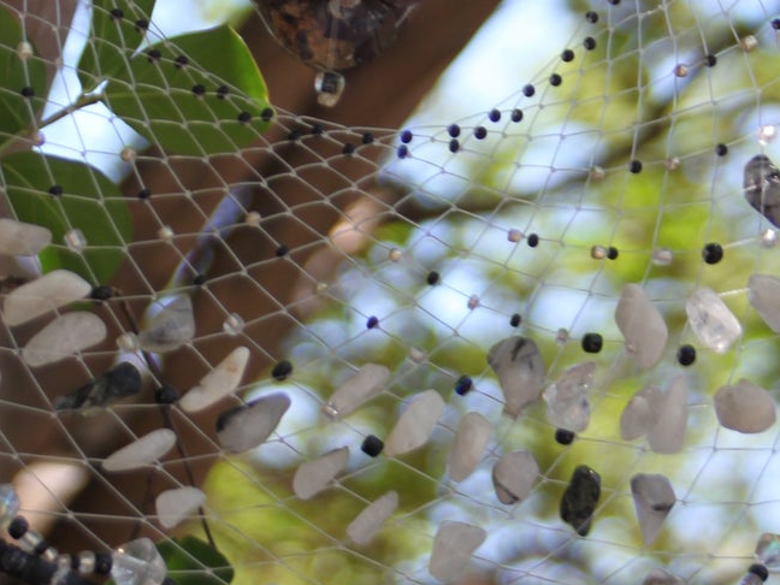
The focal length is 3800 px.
Given 470 mm, is the green leaf located at (194,94) nearer the camera than that? (yes/no)
No.
What is the true 3D distance from the point at (336,30) to the green leaf located at (194,94), in mm?
About 57 mm.
Depth reading at the point at (336,30), in mm?
About 692 mm.
